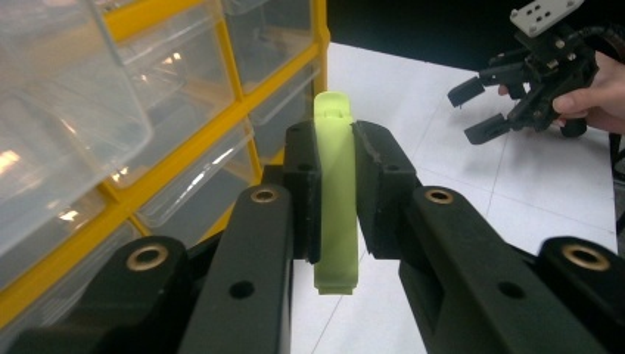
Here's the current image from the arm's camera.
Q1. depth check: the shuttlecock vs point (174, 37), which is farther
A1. Not visible

Q2. From where this photo was taken, how far away is the pale green plastic clip in m? Number only.
A2. 0.107

